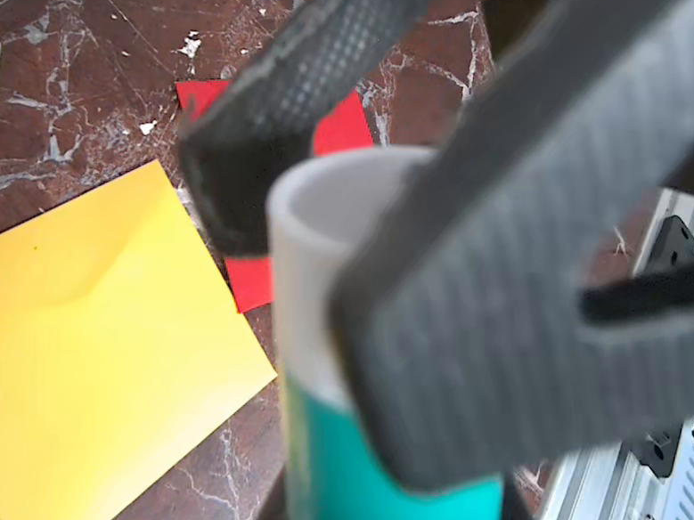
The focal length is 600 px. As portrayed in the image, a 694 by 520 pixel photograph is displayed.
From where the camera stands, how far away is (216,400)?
280 mm

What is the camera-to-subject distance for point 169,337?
274 millimetres

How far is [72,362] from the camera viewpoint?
0.254 m

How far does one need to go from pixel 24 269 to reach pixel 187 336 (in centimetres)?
6.9

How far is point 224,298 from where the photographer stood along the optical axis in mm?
290

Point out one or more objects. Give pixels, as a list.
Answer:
- small white cylindrical glue stick (379, 503)

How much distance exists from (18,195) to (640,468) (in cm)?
40.2

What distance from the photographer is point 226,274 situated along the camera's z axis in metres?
0.293

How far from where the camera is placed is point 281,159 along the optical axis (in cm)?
6.9

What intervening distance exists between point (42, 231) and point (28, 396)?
59 millimetres

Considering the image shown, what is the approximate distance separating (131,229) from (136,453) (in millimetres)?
85

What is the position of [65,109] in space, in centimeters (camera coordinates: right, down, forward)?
(-12.4, -6.4, 26.9)

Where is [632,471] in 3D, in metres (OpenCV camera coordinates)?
(0.192, 0.129, 0.414)

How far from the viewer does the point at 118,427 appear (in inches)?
10.18

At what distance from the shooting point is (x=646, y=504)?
413 millimetres
